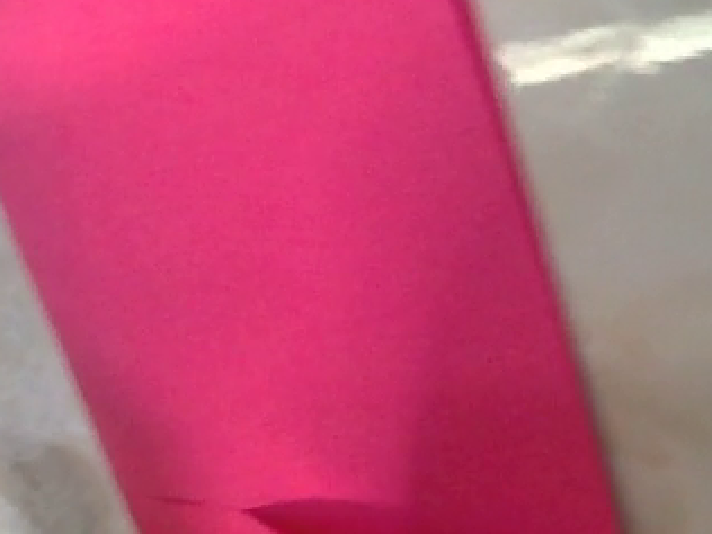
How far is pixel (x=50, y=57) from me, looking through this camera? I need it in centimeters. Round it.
12
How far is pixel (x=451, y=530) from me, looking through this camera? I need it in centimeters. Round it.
9
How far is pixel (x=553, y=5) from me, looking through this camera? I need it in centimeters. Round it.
7
